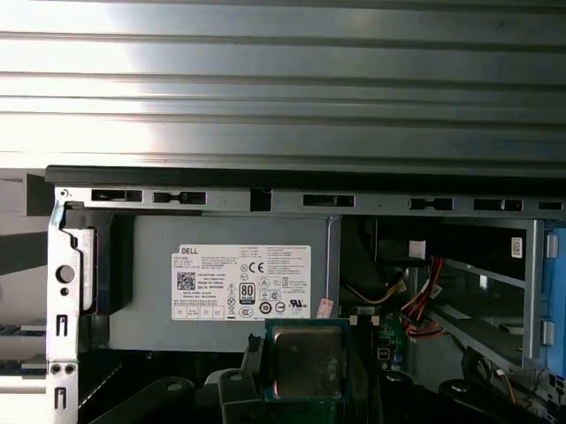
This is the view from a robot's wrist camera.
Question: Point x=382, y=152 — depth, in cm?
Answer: Depth: 35.1 cm.

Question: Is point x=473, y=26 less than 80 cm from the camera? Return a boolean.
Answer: True

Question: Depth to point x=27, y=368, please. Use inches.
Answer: Estimated at 12.7 in.

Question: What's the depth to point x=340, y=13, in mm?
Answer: Maybe 348 mm.

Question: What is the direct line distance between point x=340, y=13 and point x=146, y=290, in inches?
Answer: The distance is about 12.6 in.

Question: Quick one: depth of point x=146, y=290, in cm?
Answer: I'd say 19.3 cm.

